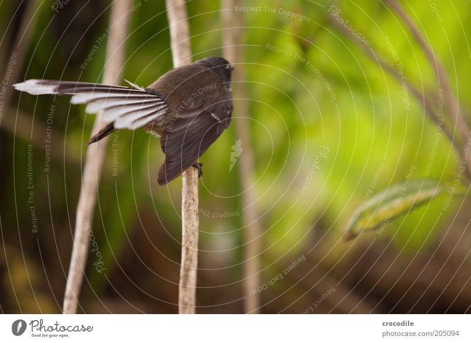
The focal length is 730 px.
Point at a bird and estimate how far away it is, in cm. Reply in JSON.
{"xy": [159, 109], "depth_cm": 46.6}
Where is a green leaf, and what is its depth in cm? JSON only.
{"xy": [394, 204], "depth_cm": 45.8}
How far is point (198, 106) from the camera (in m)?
0.49
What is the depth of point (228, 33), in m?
0.55
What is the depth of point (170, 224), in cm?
56.2
